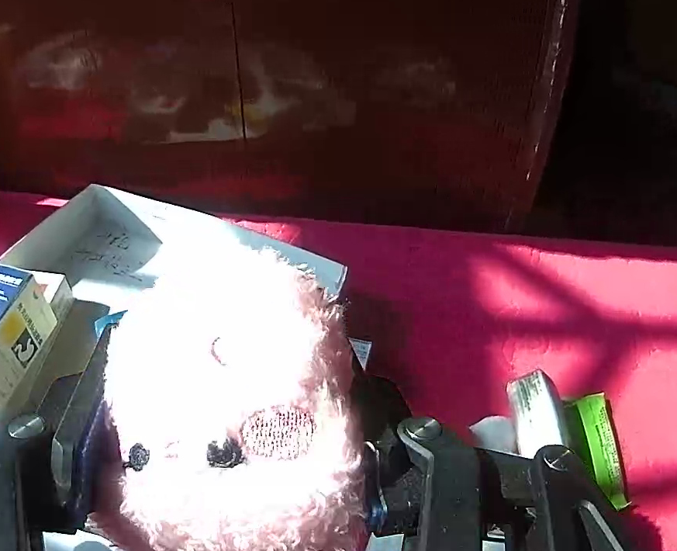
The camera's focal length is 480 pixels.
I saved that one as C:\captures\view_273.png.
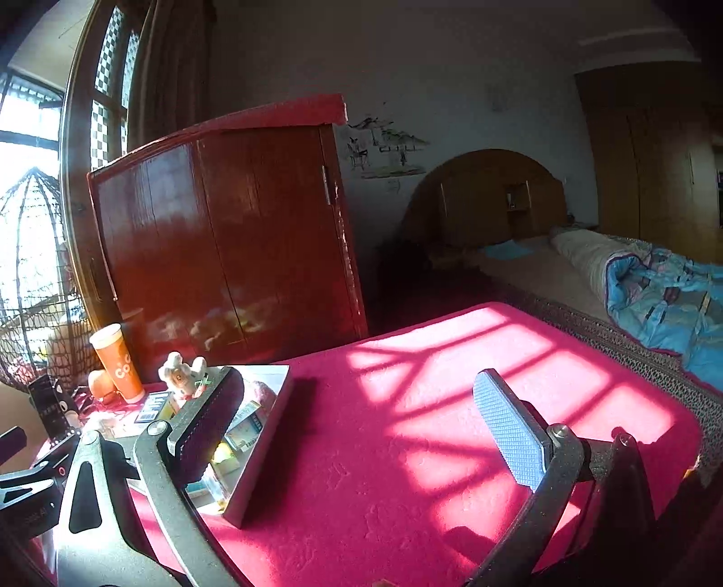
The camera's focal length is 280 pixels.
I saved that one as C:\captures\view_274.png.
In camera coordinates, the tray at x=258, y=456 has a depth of 0.295 metres.
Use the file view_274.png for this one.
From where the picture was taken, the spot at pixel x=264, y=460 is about 0.315 metres away.
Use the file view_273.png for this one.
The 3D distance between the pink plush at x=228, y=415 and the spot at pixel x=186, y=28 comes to 0.326 metres.
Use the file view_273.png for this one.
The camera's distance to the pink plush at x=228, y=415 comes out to 0.077 metres.
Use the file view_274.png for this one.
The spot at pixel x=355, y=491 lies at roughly 0.258 metres from the camera.
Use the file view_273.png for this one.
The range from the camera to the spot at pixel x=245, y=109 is 0.360 metres.
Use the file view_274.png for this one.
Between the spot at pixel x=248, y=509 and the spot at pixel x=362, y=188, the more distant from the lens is the spot at pixel x=362, y=188.
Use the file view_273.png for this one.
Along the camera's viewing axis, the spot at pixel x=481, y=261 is 0.403 metres out.
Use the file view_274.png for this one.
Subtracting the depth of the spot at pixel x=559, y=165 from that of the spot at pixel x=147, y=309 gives -1.628 metres.
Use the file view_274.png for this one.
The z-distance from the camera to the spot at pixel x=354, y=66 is 1.486 metres.
